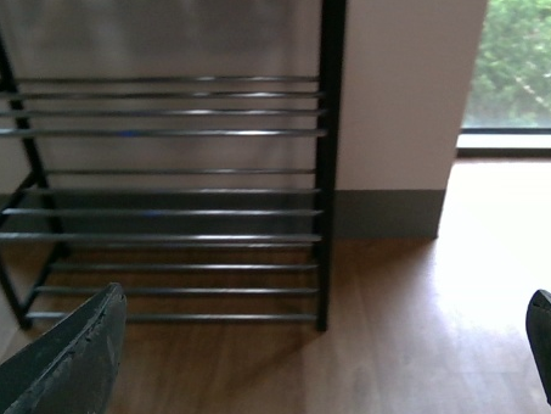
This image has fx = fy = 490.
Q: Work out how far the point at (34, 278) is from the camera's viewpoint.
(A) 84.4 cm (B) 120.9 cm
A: (A)
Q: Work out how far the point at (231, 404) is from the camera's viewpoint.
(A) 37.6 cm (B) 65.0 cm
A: (B)
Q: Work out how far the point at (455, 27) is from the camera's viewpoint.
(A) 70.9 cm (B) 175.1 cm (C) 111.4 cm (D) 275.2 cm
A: (A)
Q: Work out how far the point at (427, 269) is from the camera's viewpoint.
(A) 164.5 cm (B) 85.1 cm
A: (B)
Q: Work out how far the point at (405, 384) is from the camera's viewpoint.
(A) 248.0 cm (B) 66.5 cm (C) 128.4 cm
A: (B)
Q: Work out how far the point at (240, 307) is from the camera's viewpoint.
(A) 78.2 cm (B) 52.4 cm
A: (A)
